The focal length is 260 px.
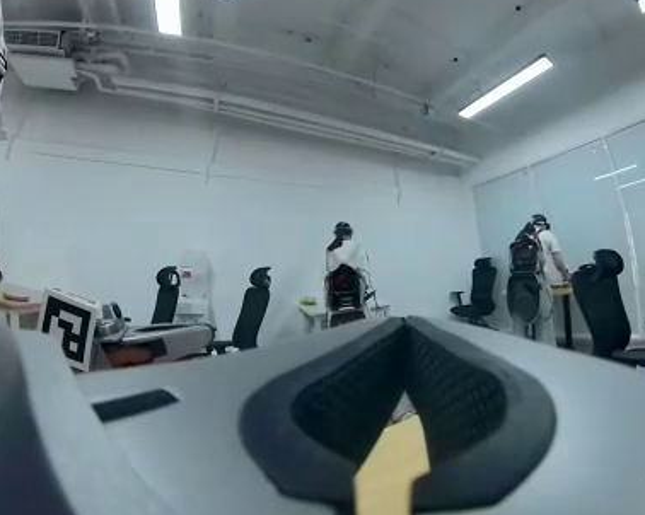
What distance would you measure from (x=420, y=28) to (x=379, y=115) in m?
1.36

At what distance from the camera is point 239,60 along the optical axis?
246.1cm

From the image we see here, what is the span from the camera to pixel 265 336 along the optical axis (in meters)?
2.84

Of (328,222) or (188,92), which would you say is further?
(328,222)

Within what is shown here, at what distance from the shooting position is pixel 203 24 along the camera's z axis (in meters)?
2.21

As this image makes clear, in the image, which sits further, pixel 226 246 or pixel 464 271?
pixel 464 271

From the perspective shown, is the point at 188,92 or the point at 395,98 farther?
the point at 395,98

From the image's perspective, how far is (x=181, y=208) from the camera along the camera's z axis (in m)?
2.67

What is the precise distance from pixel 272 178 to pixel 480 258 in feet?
10.07

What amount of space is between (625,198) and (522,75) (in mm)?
1733

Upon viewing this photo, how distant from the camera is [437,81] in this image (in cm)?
270.7

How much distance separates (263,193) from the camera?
2905 mm

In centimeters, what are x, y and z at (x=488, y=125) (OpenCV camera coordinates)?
(207.9, -165.8, 253.5)

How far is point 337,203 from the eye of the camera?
3127 mm

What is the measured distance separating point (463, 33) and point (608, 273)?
2.85 m

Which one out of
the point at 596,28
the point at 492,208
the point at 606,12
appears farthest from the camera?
the point at 492,208

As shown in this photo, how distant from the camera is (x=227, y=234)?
109.82 inches

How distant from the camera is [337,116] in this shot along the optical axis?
308.3 cm

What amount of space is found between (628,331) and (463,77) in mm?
3080

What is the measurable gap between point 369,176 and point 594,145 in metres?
2.85

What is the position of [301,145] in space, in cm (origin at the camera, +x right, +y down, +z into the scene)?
(-31.3, -134.3, 305.6)

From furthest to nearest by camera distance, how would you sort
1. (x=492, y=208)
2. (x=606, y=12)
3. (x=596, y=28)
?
(x=492, y=208), (x=596, y=28), (x=606, y=12)

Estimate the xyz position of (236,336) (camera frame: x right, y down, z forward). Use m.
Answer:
(-0.696, 0.638, 2.181)
